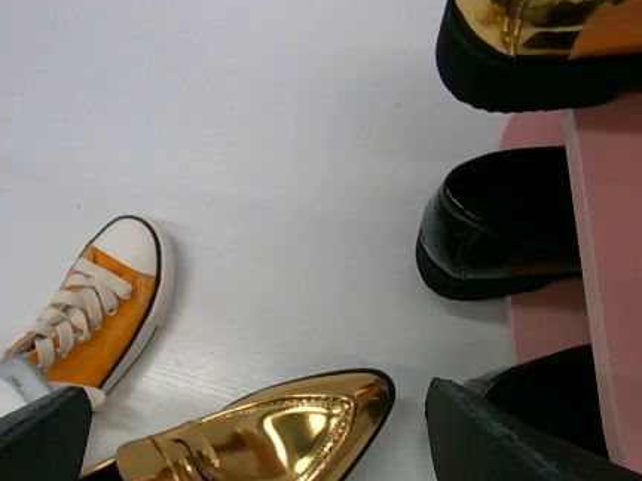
Query: If my eyes are on the glossy black shoe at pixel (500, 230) and I'm where the camera is, should I glance left or right to spot the sneaker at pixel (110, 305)?
1: right
2: left
Result: 2
Query: To keep a tool well away from the sneaker, on which side of the glossy black shoe should it wait, right or left in the image?
1: right
2: left
Result: 1
